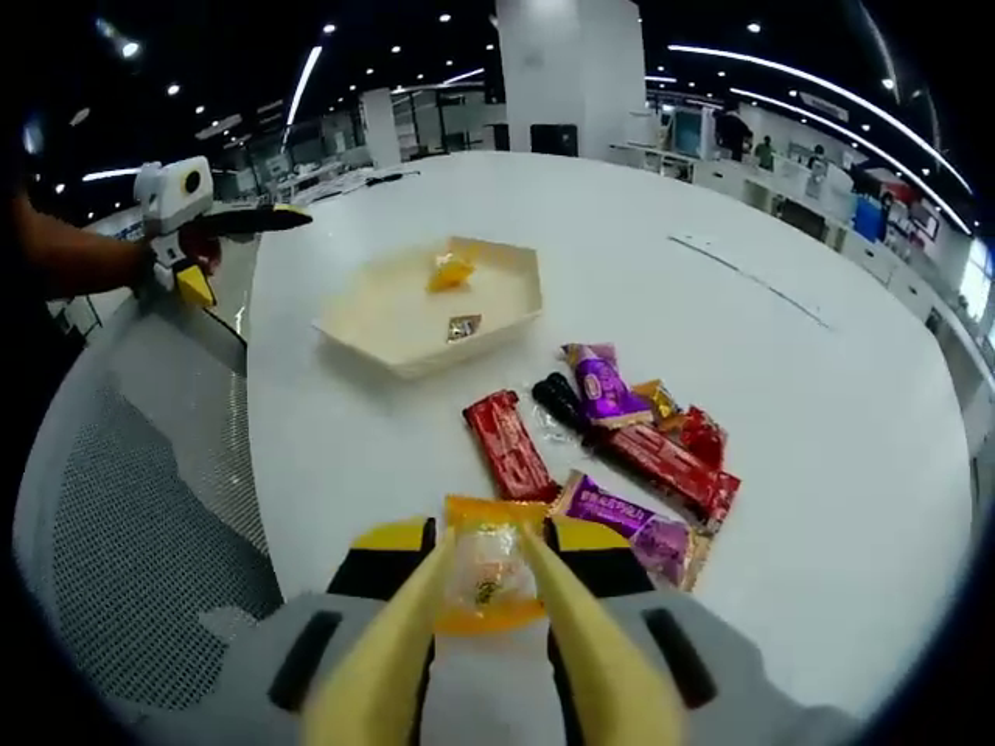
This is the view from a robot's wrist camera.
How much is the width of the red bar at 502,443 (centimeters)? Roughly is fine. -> 3
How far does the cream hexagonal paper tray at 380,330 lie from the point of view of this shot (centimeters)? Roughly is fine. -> 29
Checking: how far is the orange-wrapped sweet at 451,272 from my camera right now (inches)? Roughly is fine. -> 12
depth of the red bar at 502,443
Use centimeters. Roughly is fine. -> 18
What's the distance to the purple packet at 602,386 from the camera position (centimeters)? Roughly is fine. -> 19
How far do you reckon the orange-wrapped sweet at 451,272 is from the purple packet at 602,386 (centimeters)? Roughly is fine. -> 20
